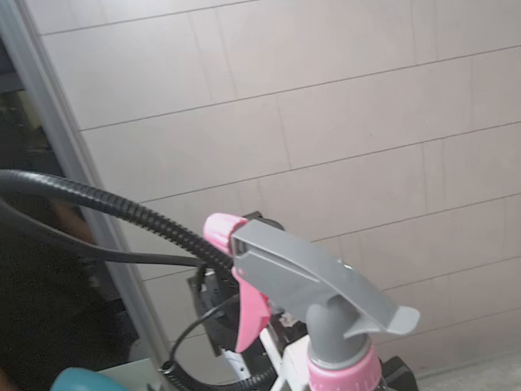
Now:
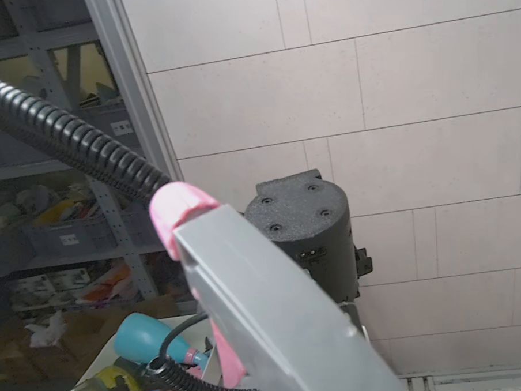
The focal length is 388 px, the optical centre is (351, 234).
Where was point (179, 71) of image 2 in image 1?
[112, 127]
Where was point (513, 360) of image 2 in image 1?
[439, 360]
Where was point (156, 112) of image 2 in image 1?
[89, 166]
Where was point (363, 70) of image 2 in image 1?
[285, 119]
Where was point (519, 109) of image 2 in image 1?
[417, 145]
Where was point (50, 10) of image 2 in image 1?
out of view
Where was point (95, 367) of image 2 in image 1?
out of view
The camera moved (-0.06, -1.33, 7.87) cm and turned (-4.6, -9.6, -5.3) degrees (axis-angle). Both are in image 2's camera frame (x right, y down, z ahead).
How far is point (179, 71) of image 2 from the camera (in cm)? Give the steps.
Match in image 1: (112, 127)
Lens distortion: small, but non-square pixels can throw off triangulation
Depth by eye ≈ 55.7 cm
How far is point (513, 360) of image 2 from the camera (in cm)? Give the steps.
Match in image 1: (439, 360)
Lens distortion: small, but non-square pixels can throw off triangulation
Depth by eye ≈ 77.9 cm
